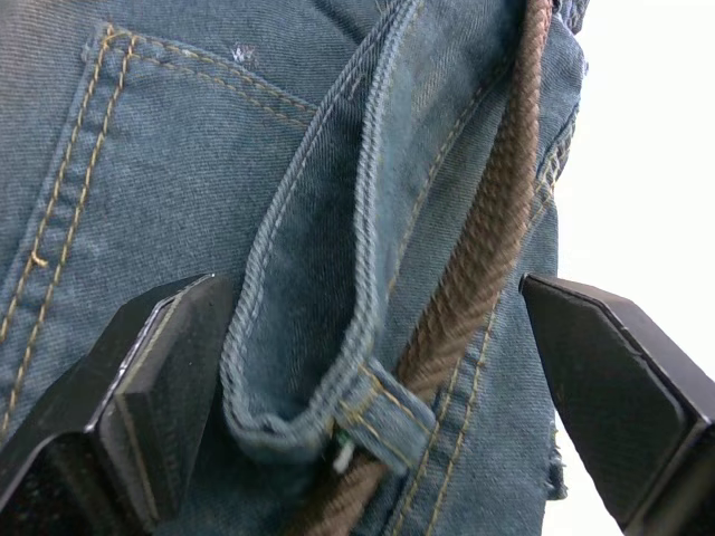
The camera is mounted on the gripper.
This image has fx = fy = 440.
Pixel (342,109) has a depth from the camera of 4 inches.
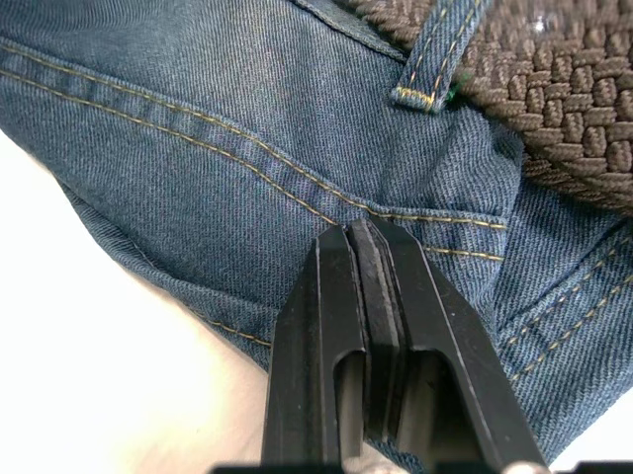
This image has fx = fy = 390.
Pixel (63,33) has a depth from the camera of 5 inches.
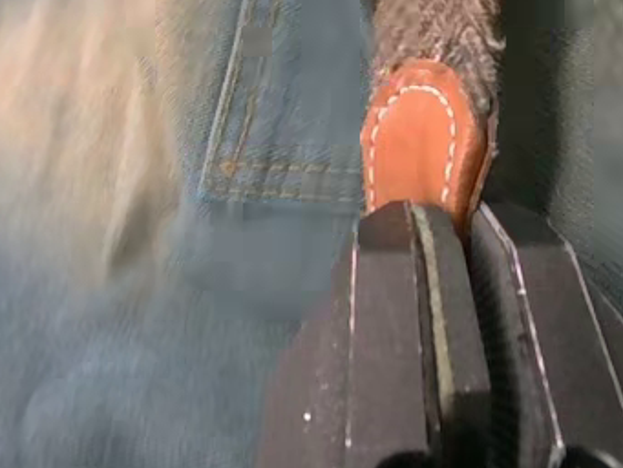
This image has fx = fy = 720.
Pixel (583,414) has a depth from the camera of 2 inches.
